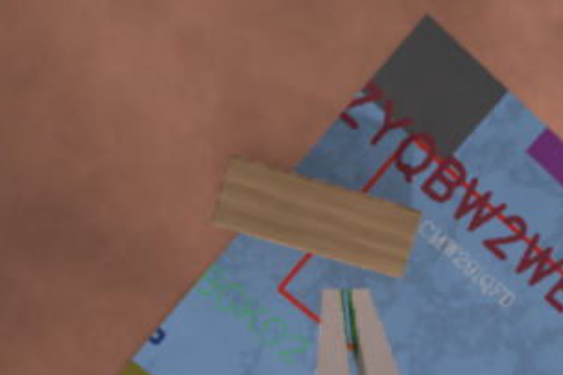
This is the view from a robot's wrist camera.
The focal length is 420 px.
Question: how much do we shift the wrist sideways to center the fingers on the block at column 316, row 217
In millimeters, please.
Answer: left by 11

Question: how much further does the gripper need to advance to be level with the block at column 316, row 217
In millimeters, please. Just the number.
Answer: 92

